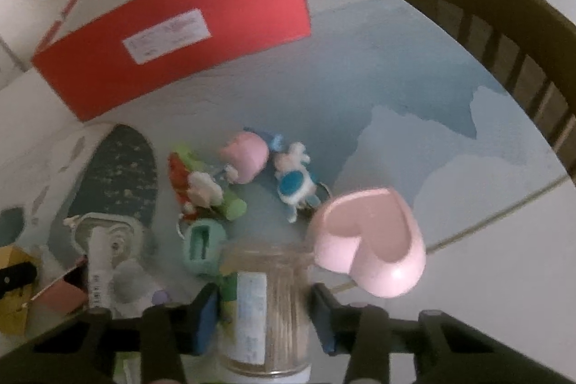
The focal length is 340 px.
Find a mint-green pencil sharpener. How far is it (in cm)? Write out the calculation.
Pixel: (203, 242)
Edges: (199, 275), (207, 218)
Apparent size = sqrt((207 - 199)^2 + (275 - 218)^2) = 58 px
Real size: about 3.6 cm
Distance from the camera = focal length * real size / apparent size = 340 * 3.6 / 58 = 21.1 cm
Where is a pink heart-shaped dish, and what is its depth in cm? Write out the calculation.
Pixel: (370, 242)
Edges: (358, 191), (376, 296)
Apparent size = sqrt((376 - 358)^2 + (296 - 191)^2) = 107 px
Real size: about 6.0 cm
Distance from the camera = focal length * real size / apparent size = 340 * 6.0 / 107 = 19.1 cm
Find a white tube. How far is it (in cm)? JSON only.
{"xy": [97, 269], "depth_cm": 20.3}
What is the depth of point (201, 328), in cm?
10.2
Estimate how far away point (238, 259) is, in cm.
12.9
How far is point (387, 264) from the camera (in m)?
0.168
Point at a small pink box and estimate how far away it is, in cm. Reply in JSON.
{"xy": [61, 292], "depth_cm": 20.4}
